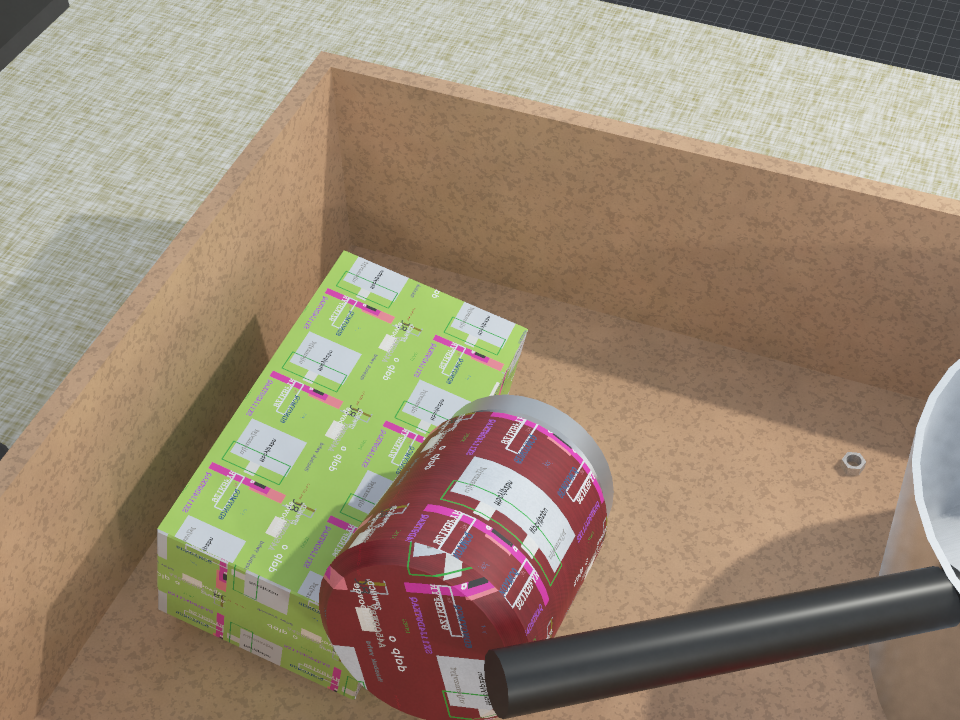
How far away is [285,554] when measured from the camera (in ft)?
1.931

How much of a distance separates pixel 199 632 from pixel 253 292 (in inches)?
6.37

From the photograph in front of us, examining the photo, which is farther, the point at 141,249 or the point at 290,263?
the point at 141,249

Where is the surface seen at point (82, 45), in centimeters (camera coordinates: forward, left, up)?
(94.3, 24.8, 19.7)

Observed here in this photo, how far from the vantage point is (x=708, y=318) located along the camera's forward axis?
0.746 metres

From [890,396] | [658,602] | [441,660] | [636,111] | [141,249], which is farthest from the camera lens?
[636,111]

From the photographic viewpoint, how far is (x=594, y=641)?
48.1 cm

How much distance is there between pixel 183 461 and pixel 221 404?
3.6 cm

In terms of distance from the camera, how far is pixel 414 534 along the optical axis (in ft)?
1.662

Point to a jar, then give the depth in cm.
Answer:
(468,555), 50.2 cm

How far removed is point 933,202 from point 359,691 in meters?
0.321

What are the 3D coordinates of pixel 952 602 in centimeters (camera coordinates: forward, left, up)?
(52.0, -16.3, -8.4)

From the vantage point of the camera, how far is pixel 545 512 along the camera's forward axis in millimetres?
535

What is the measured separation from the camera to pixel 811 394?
0.732 m

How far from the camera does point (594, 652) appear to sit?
1.568ft

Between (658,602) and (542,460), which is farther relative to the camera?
(658,602)

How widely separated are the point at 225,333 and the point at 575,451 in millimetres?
202

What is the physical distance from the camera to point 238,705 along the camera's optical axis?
62.5cm
